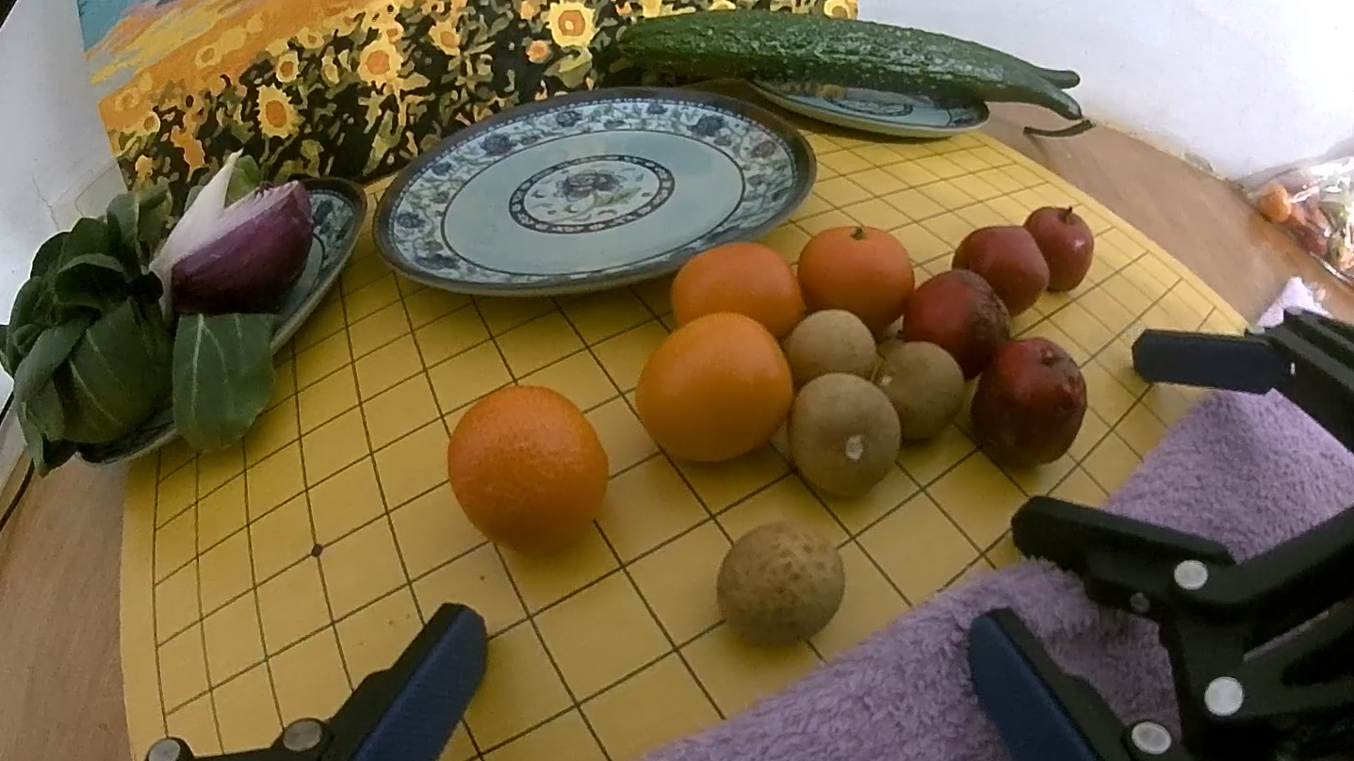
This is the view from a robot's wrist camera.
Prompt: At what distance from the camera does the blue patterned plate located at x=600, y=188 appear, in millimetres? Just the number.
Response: 214

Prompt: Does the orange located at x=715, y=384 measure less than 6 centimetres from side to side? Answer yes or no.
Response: yes

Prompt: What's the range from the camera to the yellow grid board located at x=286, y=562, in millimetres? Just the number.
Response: 118

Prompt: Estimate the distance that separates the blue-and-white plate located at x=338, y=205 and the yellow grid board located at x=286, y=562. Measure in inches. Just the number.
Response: 6.9

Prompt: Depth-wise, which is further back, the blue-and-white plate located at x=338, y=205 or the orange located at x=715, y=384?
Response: blue-and-white plate

